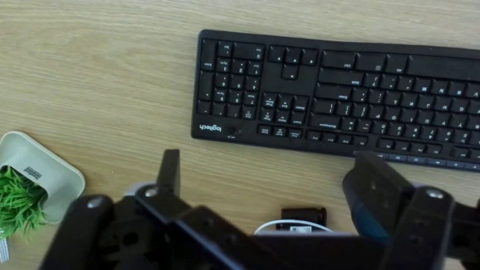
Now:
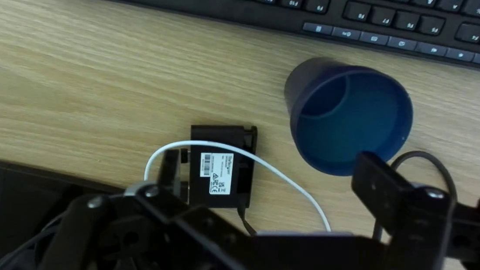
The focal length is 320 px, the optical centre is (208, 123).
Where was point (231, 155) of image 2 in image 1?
[309, 227]
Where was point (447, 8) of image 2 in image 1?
[442, 140]
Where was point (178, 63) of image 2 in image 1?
[272, 171]
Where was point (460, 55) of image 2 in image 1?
[455, 164]
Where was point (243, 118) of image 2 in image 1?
[316, 202]
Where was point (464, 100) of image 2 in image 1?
[466, 187]
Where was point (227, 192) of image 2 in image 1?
hidden
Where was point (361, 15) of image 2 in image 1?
[388, 146]
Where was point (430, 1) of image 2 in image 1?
[430, 136]
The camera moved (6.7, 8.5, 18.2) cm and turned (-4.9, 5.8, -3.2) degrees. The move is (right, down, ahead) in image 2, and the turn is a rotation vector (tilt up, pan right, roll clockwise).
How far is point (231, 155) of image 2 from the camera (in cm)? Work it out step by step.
In image 1: (309, 227)
Lens distortion: small
Corrected for the turn = (309, 227) rotated by (4.9, -5.8, 3.2) degrees = (268, 200)
Parallax in y = 200 - 155 = 45 px
Pixels from centre = 200 - 123 = 77 px
Depth = (focal length * move down - pixels from centre * move ahead) / parallax = (320 * 8.5 - 77 * 18.2) / 45 = (2720 - 1401.4) / 45 = 1318.6 / 45 = 29.3 cm
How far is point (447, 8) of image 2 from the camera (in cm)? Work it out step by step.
In image 1: (442, 140)
Lens distortion: small
Corrected for the turn = (442, 140) rotated by (4.9, -5.8, 3.2) degrees = (395, 124)
Parallax in y = 124 - 8 = 116 px
Pixels from centre = 124 - 123 = 1 px
Depth = (focal length * move down - pixels from centre * move ahead) / parallax = (320 * 8.5 - 1 * 18.2) / 116 = (2720 - 18.2) / 116 = 2701.8 / 116 = 23.3 cm
